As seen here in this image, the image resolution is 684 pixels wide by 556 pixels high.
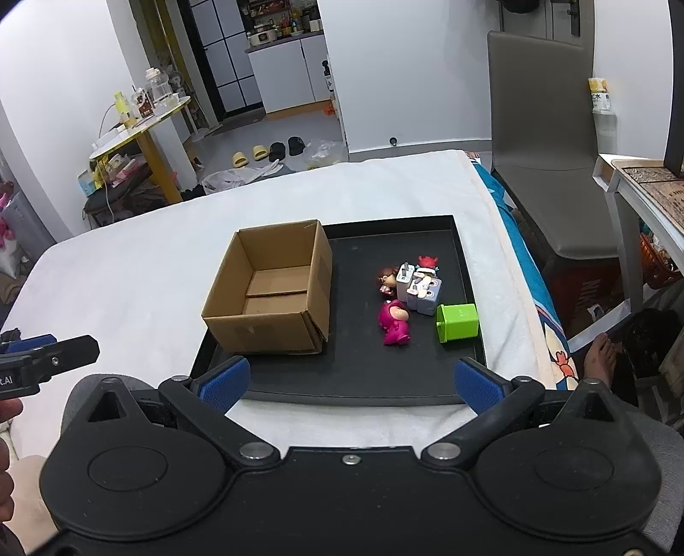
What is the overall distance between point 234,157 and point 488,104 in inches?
65.49

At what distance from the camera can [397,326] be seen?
42.0 centimetres

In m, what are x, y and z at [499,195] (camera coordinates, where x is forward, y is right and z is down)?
(0.630, 0.328, -0.198)

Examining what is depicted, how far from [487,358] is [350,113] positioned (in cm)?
152.6

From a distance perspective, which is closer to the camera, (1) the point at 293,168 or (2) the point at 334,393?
(2) the point at 334,393

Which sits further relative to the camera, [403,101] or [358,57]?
[403,101]

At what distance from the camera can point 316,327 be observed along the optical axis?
1.315 feet

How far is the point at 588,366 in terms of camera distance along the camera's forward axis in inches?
19.65

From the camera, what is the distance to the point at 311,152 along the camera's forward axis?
156.0 cm

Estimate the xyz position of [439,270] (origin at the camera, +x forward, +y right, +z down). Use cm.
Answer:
(51.0, 14.4, -2.4)

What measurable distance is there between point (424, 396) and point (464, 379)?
10.30 inches

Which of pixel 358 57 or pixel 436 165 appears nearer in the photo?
pixel 436 165

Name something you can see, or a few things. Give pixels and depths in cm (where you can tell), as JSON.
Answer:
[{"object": "black tray", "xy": [351, 385], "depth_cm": 40.2}, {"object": "brown-haired doll", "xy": [388, 279], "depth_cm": 47.1}, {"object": "side table", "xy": [640, 196]}, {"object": "small red toy", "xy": [428, 261], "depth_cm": 49.7}, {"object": "grey chair", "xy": [543, 141], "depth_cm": 73.0}]

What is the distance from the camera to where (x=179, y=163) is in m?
1.73

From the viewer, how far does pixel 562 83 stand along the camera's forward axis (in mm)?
623

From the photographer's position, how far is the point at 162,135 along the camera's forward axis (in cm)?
153.9

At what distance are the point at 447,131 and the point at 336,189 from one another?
1.19 metres

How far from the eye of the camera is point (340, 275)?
54.0 centimetres
